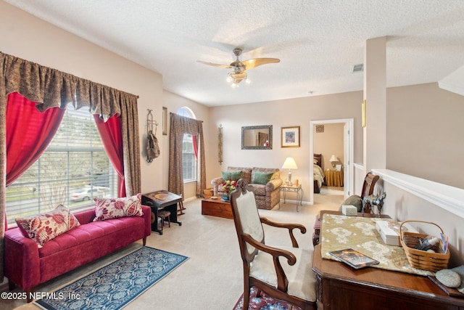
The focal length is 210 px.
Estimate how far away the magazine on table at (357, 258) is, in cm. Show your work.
Edge pixels: (329, 252), (378, 263)
True size ≈ 26.2 cm
Apparent size = √((378 − 329)² + (263 − 252)²) = 50 px
Depth = focal length × true size ÷ apparent size = 210 × 26.2 ÷ 50 = 110.0 cm
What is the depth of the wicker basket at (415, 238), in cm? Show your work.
Edge pixels: (424, 220), (424, 270)
True size ≈ 23.2 cm
Apparent size = 270 − 220 = 50 px
Depth = focal length × true size ÷ apparent size = 210 × 23.2 ÷ 50 = 97.4 cm
